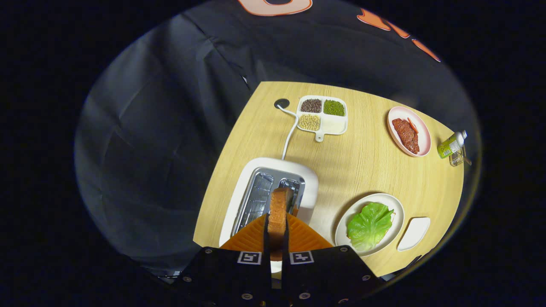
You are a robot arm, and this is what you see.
### How do the white toaster located at (307,175) and the green leaf located at (370,225) compare, which is closer to the camera?
It's the white toaster.

### how far away is pixel (189,69) from the camera in this shot
Roughly 453 mm.

### What's the distance to the wooden table located at (362,157) from the camera position?
Approximately 337 mm.

### Tell me whether pixel (227,123) is closer to the camera than pixel (186,147). (yes/no)
No

### So how far is the green leaf located at (370,225) from the wooden table located at (362,157)?
Somewhere around 208 mm.

### What's the difference between how far pixel (229,111) is and how far pixel (267,60) is from the camera?
Just about 213 mm.

